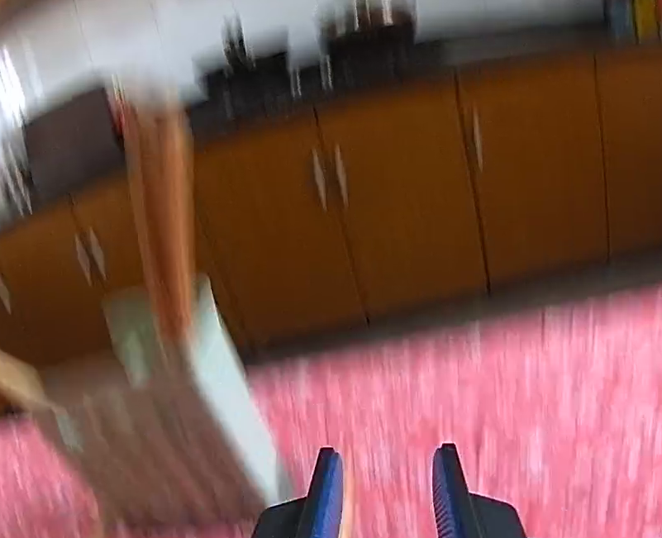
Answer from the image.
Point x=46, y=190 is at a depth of 154 centimetres.
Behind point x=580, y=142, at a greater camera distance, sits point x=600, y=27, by 27 centimetres.
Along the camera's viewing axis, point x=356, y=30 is 139 centimetres out.
